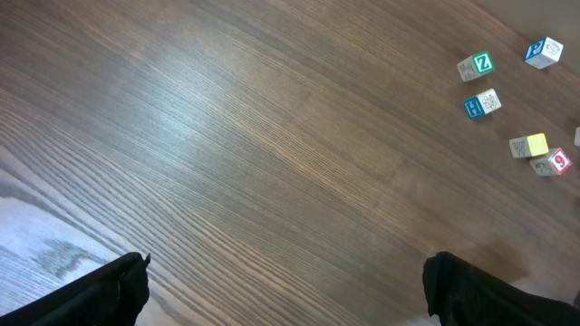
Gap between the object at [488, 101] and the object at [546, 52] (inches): 4.4
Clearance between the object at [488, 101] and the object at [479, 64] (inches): 0.9
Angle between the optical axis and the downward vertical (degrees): 10
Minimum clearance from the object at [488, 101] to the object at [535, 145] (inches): 2.3
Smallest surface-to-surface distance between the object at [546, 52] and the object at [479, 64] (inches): 3.5
